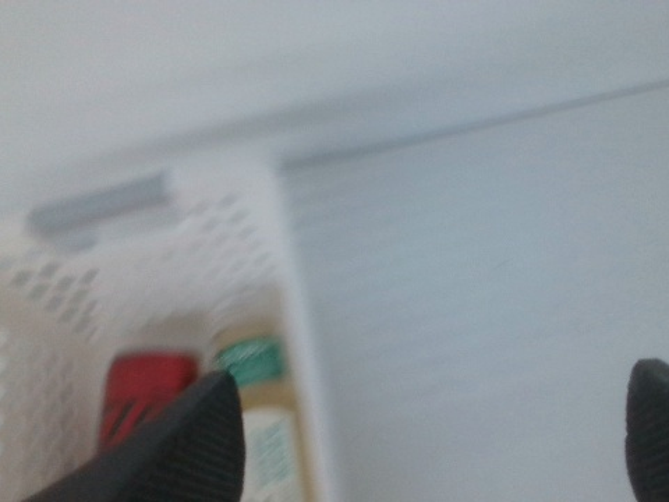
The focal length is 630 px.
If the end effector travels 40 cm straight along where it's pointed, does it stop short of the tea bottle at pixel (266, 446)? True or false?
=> false
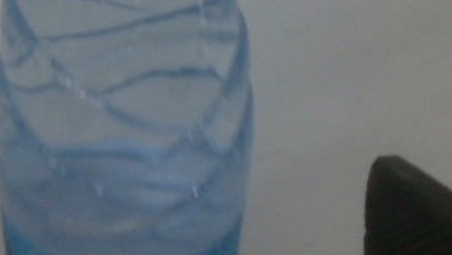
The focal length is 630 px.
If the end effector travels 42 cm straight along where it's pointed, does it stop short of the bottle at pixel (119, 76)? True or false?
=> false
